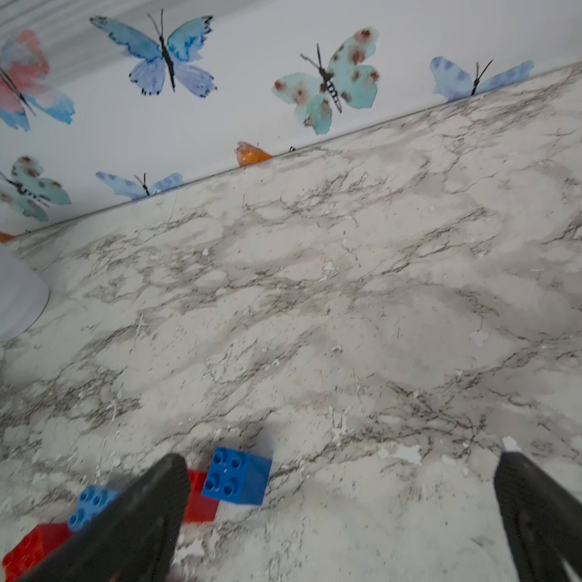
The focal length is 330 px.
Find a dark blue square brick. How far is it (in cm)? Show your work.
Location: (239, 474)
Endpoints: (209, 470), (266, 484)
Size in pixels = sqrt((266 - 209)^2 + (484 - 470)^2) = 59 px
Real size ≈ 4.5 cm
Distance = focal length * real size / size in pixels = 330 * 4.5 / 59 = 25.2 cm
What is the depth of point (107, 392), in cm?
35.9
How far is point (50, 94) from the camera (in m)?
0.435
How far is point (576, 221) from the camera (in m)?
0.305
